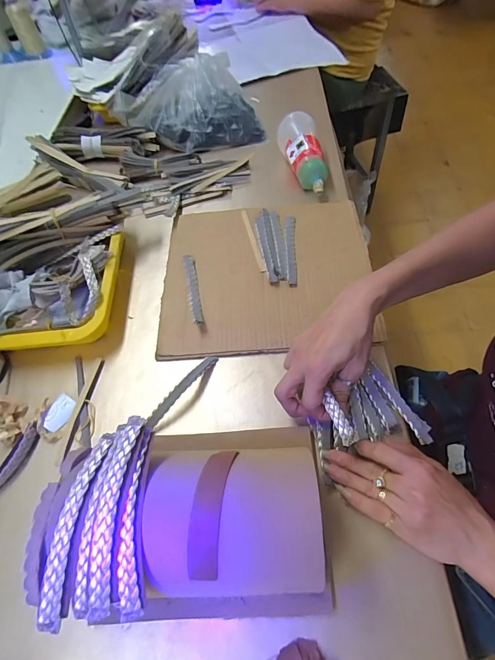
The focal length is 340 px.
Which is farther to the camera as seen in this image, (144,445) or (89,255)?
(89,255)

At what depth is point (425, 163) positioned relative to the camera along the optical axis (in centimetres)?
170.2

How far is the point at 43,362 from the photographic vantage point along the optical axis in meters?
0.449

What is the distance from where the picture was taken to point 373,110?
1.233 meters

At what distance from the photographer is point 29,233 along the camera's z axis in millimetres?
489

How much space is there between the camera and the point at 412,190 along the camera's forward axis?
1608 mm

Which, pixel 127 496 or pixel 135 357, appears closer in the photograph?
pixel 127 496

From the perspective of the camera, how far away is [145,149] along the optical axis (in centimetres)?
66.7

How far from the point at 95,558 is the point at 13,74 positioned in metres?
1.073

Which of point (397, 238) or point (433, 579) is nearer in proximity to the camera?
point (433, 579)

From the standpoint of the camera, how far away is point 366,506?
0.291 meters

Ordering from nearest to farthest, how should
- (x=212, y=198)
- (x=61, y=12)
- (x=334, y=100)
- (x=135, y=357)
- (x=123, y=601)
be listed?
(x=123, y=601) < (x=135, y=357) < (x=212, y=198) < (x=61, y=12) < (x=334, y=100)

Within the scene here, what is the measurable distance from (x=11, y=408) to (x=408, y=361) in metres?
1.180

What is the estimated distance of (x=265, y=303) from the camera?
457 millimetres

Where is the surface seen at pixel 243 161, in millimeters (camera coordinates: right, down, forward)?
(-7, -289, 627)

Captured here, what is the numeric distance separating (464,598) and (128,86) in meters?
0.941

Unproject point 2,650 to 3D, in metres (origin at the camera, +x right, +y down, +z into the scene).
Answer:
(-0.208, 0.273, 0.272)

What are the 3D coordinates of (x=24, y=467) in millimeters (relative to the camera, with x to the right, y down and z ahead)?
(-245, 153, 369)

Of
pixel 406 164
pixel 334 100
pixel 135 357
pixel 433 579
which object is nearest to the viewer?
pixel 433 579

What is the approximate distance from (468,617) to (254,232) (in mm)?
524

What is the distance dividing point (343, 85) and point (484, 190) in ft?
3.079

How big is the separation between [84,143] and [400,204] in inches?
53.46

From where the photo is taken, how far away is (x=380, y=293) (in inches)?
13.11
